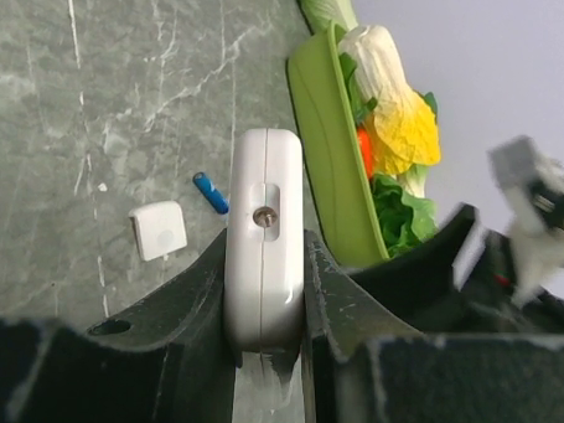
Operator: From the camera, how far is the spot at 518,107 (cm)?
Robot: Approx. 77.1 centimeters
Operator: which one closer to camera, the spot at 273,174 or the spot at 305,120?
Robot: The spot at 273,174
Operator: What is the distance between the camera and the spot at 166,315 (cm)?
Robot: Approx. 8.3 centimeters
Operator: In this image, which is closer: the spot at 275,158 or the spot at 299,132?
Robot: The spot at 275,158
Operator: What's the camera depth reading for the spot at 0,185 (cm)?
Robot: Approx. 23.7 centimeters
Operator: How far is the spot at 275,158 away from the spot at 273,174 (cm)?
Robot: Approx. 0.5 centimeters
